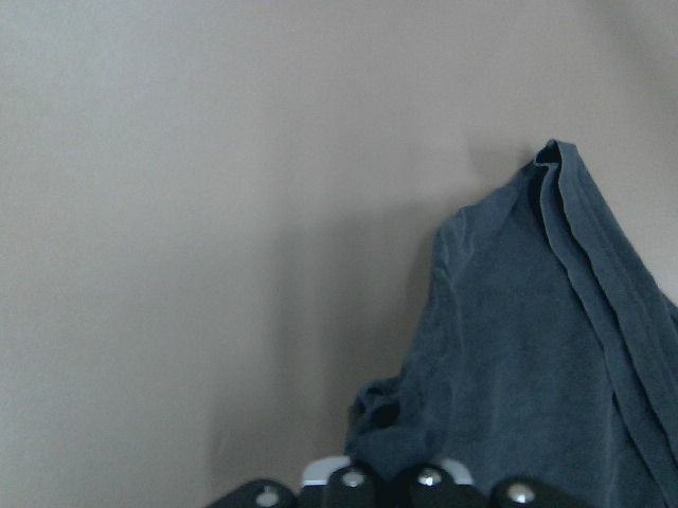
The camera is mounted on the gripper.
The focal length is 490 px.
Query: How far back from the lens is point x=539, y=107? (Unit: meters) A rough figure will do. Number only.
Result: 0.35
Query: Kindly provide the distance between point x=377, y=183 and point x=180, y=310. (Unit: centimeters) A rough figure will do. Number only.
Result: 12
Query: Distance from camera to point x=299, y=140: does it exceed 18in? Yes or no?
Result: no
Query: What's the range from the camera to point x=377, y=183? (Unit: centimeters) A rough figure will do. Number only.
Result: 26
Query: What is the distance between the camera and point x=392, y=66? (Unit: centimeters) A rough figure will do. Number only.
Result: 29
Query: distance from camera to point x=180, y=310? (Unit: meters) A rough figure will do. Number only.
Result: 0.19
